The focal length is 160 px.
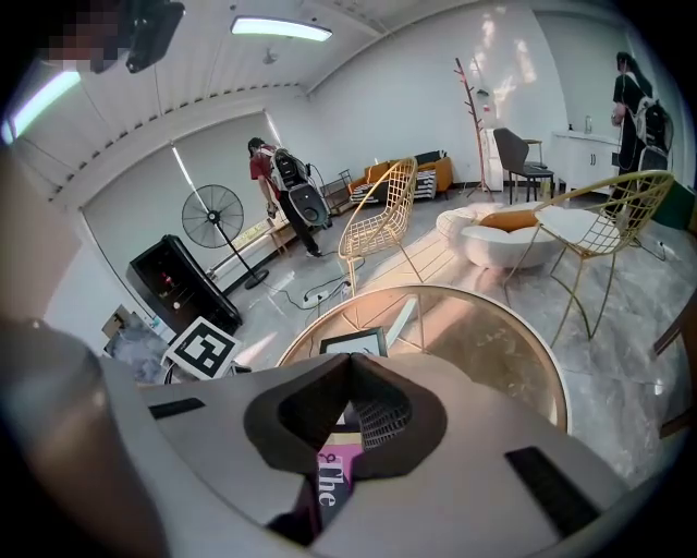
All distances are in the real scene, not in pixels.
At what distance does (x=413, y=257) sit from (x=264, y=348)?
1.373 metres

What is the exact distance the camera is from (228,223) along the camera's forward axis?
1.865m

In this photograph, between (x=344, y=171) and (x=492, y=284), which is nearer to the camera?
(x=492, y=284)

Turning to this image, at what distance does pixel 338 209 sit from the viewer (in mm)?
3419

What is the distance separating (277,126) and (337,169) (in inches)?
62.57

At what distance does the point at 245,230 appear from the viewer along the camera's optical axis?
2625 mm

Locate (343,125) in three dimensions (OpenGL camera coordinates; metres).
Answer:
(-0.118, 2.967, -2.689)

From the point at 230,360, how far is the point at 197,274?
163.4cm

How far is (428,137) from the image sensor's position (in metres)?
2.045

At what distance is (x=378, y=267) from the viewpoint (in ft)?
4.536

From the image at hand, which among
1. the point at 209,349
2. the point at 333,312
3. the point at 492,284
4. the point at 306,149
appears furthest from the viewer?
the point at 306,149

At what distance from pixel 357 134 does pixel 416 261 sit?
2993 millimetres

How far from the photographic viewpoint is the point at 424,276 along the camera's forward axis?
3.572 ft

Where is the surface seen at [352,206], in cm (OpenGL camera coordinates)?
(6.3, 145.8, -349.0)

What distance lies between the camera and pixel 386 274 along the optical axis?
1275mm

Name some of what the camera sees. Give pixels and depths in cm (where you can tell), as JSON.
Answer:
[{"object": "white pouf", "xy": [490, 234], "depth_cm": 66.1}, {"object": "standing fan", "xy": [215, 213], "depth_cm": 171.3}, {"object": "book", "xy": [332, 481]}]

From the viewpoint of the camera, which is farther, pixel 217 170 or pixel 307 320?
pixel 217 170

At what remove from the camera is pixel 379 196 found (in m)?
2.623
